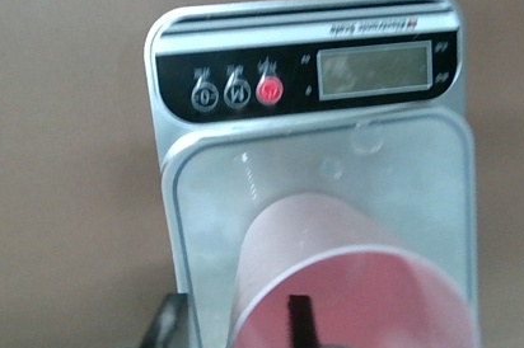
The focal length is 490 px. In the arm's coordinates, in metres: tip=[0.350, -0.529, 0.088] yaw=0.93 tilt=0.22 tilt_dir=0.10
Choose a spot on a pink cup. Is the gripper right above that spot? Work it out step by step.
Pink cup: at (389, 311)
Where the gripper would land: (237, 324)
Offset right in the image: about 0.061 m
Offset up in the image: about -0.015 m (measured parallel to the ground, though from here the point appears above the landing spot)
Image right, in the arm's axes = (cos(yaw), sin(yaw)) = (cos(0.93), sin(0.93)) = (0.598, 0.802)
Image up, in the arm's axes = (-sin(yaw), cos(yaw)) = (-0.802, 0.598)
Move = offset right * image right + offset up * image up = 0.061 * (0.598, 0.802) + (-0.015) * (-0.802, 0.598) = (0.049, 0.040) m
Goal = tip + move = (0.350, -0.529) + (0.049, 0.040) = (0.399, -0.489) m
Length of the move = sqrt(0.049^2 + 0.040^2) = 0.063 m
Lined up (within 0.02 m)? 0.063 >= 0.02, so no
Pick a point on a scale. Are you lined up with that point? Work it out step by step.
Scale: at (331, 95)
Where the gripper would land: (237, 324)
Offset right in the image: about 0.049 m
Offset up in the image: about 0.065 m
Image right, in the arm's axes = (cos(yaw), sin(yaw)) = (cos(0.93), sin(0.93)) = (0.598, 0.802)
Image up, in the arm's axes = (-sin(yaw), cos(yaw)) = (-0.802, 0.598)
Move = offset right * image right + offset up * image up = 0.049 * (0.598, 0.802) + 0.065 * (-0.802, 0.598) = (-0.023, 0.078) m
Goal = tip + move = (0.350, -0.529) + (-0.023, 0.078) = (0.327, -0.451) m
Length of the move = sqrt((-0.023)^2 + 0.078^2) = 0.081 m
Lined up (within 0.02 m)? 0.081 >= 0.02, so no
